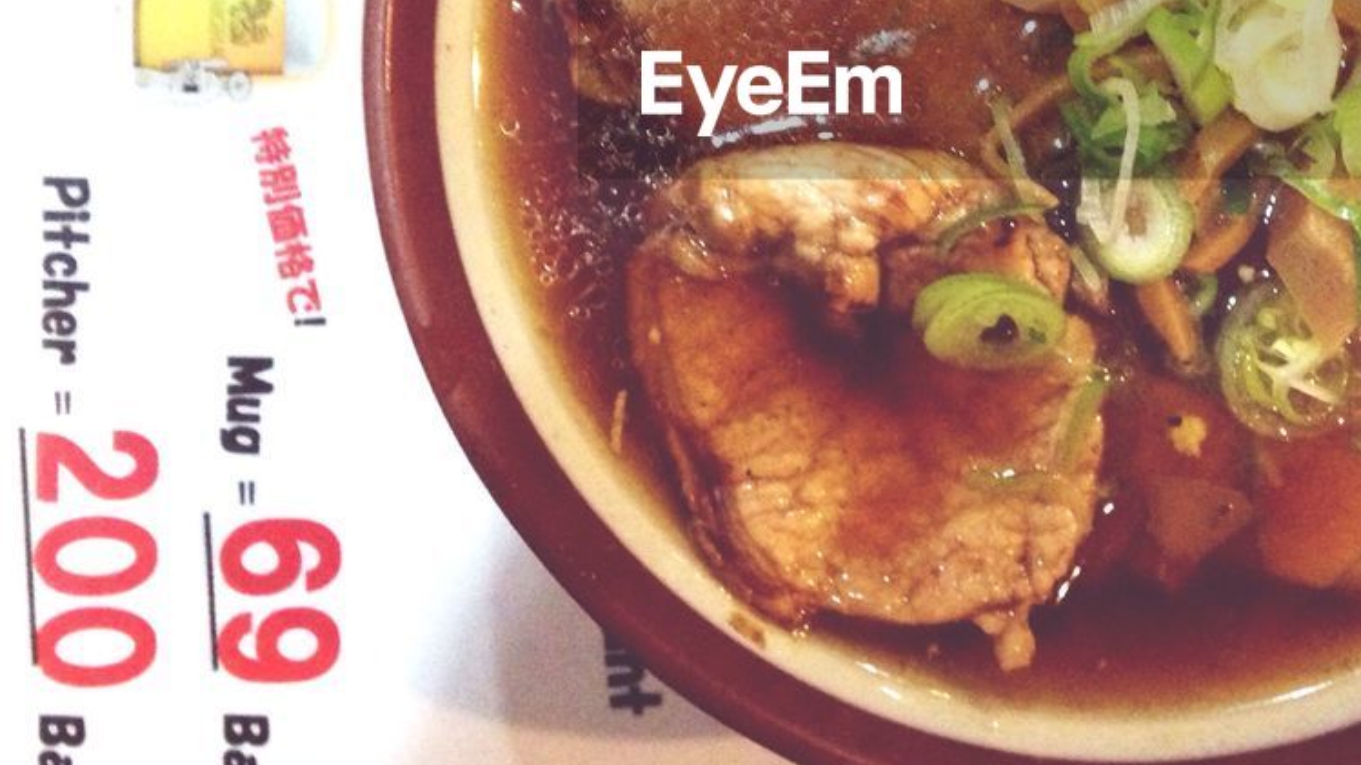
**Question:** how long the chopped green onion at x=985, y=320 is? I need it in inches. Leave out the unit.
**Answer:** 0.8

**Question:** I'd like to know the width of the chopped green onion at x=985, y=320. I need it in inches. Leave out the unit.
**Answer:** 0.5

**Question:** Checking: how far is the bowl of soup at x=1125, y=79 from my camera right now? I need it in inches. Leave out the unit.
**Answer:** 11.2

